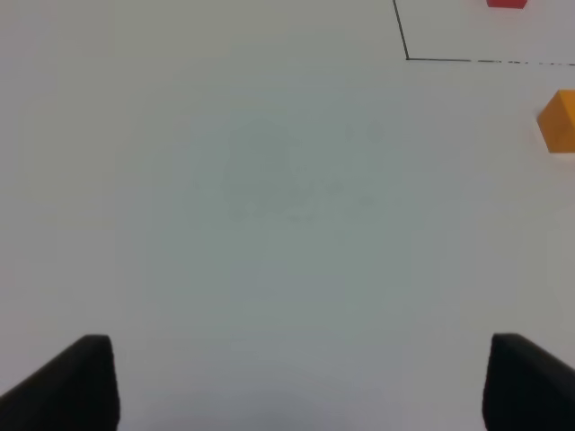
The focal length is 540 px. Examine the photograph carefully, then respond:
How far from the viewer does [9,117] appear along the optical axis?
17.45 inches

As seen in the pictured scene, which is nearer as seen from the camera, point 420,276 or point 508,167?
point 420,276

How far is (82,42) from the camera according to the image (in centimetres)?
49.9

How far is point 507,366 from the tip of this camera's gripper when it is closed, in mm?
42

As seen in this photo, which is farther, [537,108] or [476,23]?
[476,23]

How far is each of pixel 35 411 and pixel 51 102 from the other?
0.417 m

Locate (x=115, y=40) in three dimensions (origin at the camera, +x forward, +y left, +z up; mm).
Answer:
(505, 163, 164)

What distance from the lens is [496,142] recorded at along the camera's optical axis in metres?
0.496

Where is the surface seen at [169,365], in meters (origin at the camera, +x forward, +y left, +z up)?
(0.353, 0.079, -0.094)

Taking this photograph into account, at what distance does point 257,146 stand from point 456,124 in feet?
0.615

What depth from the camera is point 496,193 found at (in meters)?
0.464

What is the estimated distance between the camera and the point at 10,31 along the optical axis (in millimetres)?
495

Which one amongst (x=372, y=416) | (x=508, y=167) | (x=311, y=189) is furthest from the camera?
(x=508, y=167)

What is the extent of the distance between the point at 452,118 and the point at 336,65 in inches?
4.75

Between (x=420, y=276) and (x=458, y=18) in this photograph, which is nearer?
(x=420, y=276)

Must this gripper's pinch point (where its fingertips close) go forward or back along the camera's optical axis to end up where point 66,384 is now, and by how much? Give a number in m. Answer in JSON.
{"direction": "back", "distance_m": 0.022}

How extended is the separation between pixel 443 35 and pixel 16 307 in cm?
46.7

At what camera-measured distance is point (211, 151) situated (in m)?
0.450

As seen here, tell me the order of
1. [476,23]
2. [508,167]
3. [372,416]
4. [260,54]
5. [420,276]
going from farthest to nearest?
[476,23] > [260,54] > [508,167] > [420,276] > [372,416]

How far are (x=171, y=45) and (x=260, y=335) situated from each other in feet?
0.962

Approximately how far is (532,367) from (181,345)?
28.5 centimetres

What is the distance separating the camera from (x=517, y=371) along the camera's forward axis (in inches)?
4.27

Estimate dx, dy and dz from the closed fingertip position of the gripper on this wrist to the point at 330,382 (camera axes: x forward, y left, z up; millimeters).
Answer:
(236, -21, -78)

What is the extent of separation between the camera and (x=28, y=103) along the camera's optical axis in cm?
45.3

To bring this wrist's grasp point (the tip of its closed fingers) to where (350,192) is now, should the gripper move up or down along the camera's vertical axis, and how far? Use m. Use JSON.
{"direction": "up", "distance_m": 0.052}

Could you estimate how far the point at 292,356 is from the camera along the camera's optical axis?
1.202 ft

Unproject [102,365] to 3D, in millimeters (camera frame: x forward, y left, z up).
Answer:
(116, 40, -31)
